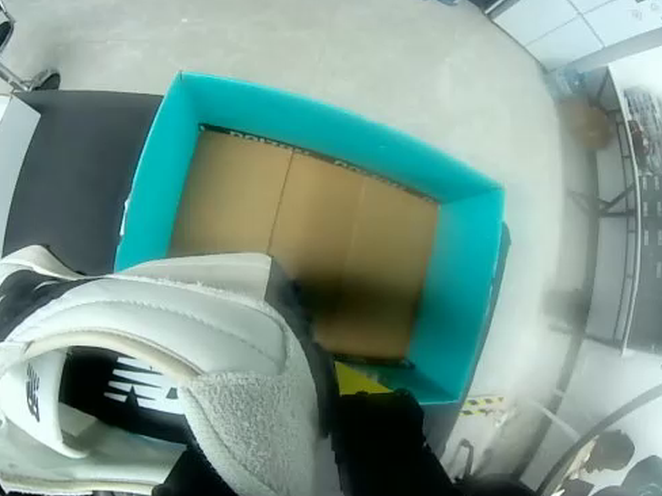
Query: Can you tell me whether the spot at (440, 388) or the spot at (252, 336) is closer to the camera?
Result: the spot at (252, 336)
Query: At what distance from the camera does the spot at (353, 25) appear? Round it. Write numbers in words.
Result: one hundred twenty-four centimetres
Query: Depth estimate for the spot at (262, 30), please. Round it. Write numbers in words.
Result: one hundred ten centimetres
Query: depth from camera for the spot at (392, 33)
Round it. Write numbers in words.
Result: one hundred thirty-one centimetres
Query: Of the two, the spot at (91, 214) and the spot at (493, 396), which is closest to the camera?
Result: the spot at (91, 214)
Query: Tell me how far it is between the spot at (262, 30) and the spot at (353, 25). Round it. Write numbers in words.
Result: fifty-one centimetres
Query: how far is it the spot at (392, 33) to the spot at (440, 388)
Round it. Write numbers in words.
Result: one hundred seventy-six centimetres
